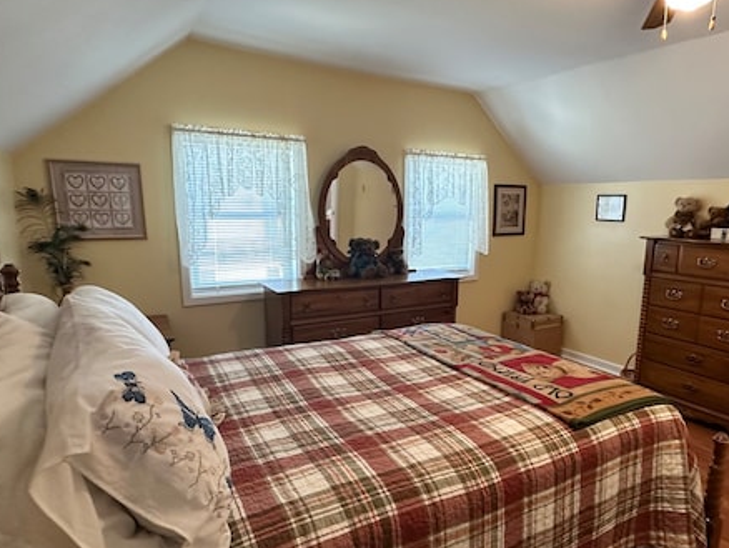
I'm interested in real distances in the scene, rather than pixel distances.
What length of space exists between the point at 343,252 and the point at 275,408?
7.35 ft

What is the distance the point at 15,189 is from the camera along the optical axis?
2961mm

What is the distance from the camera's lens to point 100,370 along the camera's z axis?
1.09 metres

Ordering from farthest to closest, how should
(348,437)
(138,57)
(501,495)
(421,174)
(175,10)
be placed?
1. (421,174)
2. (138,57)
3. (175,10)
4. (348,437)
5. (501,495)

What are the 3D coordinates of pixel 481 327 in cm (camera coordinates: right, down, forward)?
(121, 55, 462)

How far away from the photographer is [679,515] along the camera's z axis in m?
1.45

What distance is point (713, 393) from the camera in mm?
2863

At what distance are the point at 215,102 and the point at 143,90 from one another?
1.35 feet

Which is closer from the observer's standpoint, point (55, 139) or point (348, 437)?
point (348, 437)

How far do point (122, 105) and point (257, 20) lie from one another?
3.34 ft

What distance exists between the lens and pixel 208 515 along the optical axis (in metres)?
0.98

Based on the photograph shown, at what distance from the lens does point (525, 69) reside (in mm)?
3379

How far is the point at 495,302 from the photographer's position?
468 centimetres

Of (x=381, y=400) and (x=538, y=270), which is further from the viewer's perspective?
(x=538, y=270)

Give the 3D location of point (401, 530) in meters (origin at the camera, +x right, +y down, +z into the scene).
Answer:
(0.10, 0.62, 1.11)

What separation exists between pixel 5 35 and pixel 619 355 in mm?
4404

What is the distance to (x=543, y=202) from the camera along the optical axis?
15.5ft

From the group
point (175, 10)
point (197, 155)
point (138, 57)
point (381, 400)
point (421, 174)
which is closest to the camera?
point (381, 400)

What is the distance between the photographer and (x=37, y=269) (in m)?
3.07

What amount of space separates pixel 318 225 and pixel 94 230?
143cm

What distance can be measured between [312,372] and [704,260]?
271 cm

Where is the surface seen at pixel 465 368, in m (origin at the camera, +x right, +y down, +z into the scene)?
(0.45, 0.41, 1.97)
